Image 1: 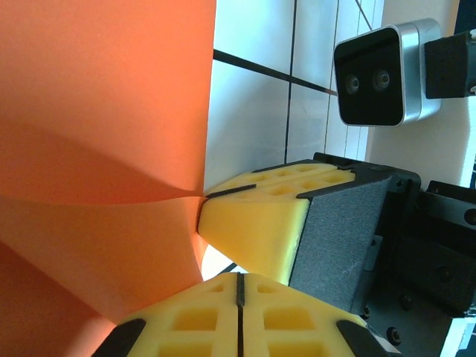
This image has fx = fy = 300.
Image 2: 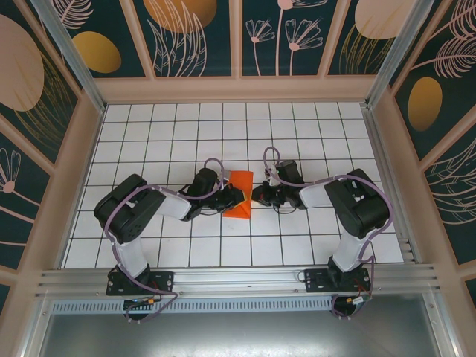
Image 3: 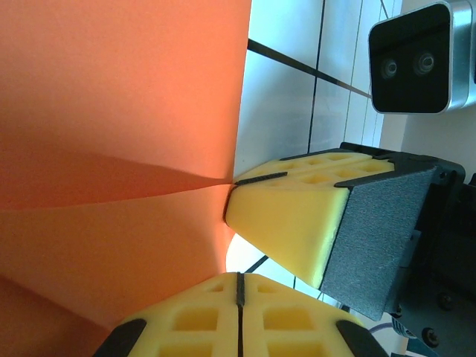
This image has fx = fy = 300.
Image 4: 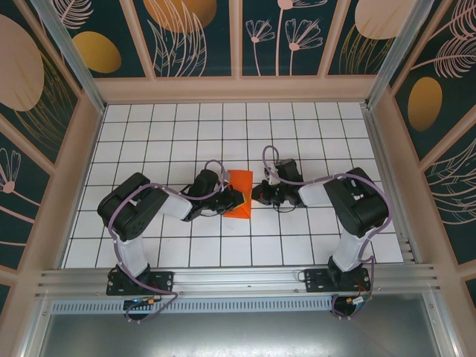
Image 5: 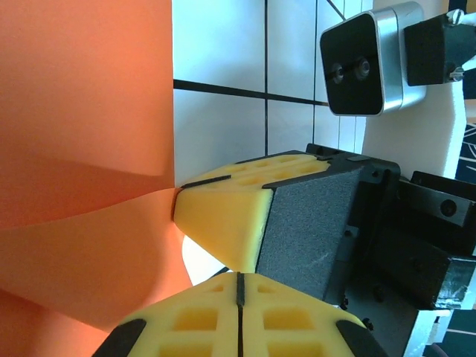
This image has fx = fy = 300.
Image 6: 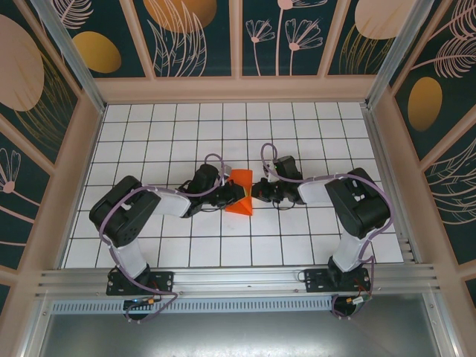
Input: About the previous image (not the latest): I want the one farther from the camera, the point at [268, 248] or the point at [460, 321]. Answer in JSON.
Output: {"result": "point at [460, 321]"}
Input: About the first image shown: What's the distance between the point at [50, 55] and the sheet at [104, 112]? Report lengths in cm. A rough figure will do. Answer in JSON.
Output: {"result_cm": 2}
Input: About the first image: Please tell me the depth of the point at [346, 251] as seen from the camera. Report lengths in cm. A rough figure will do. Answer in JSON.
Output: {"result_cm": 11}
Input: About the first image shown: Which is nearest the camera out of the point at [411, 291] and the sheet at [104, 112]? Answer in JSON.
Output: {"result": "sheet at [104, 112]"}
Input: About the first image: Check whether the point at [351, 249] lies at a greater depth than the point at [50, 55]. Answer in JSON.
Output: {"result": true}
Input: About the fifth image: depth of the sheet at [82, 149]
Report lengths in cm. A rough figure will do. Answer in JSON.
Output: {"result_cm": 9}
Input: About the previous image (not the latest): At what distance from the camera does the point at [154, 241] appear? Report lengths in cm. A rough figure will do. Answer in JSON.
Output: {"result_cm": 12}
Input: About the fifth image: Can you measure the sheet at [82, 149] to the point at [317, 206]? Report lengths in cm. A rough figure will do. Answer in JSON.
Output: {"result_cm": 8}
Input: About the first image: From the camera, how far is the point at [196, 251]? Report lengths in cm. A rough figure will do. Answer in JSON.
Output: {"result_cm": 12}
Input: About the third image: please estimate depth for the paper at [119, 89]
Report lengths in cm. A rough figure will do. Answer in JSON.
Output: {"result_cm": 7}
